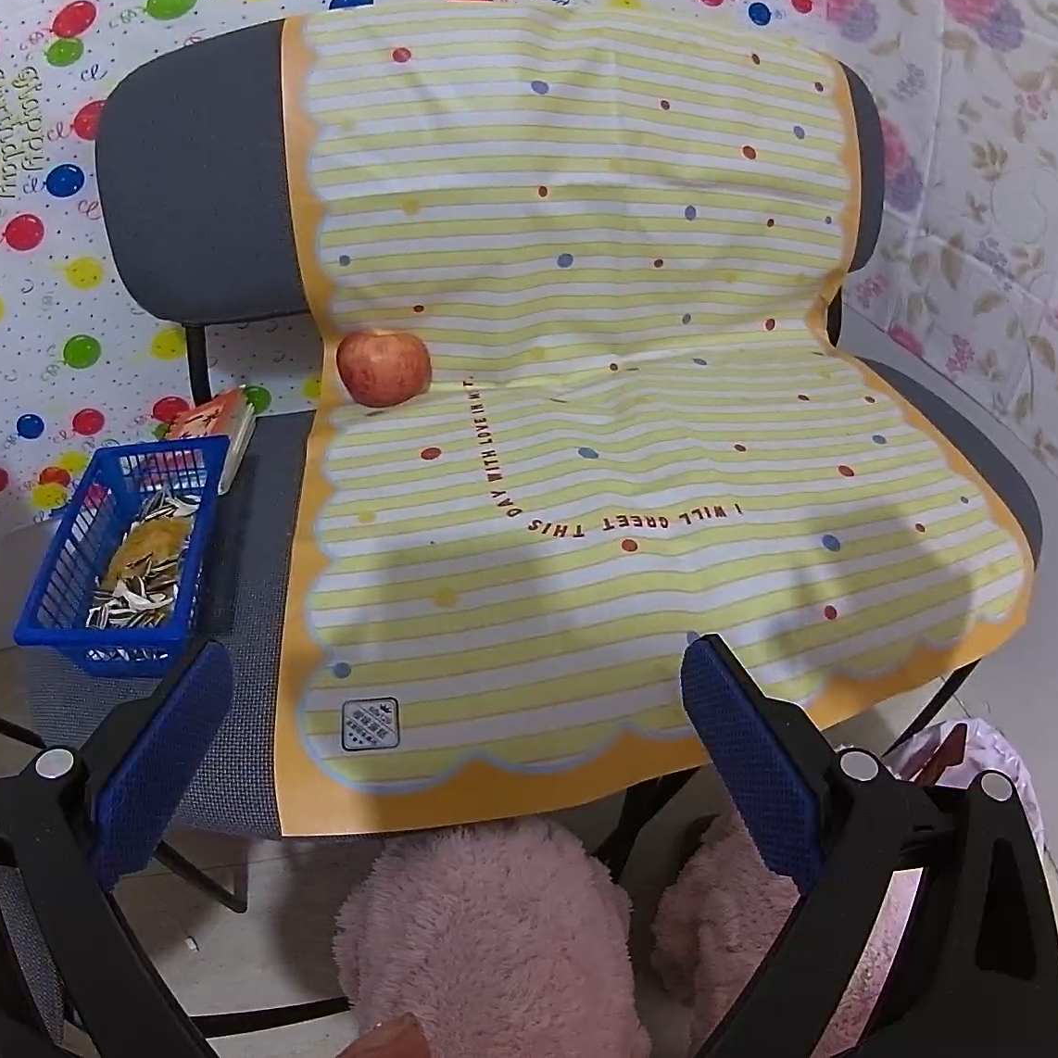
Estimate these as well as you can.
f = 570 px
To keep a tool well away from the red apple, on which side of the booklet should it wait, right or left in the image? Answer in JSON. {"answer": "left"}
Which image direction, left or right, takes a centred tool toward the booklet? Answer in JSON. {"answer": "left"}
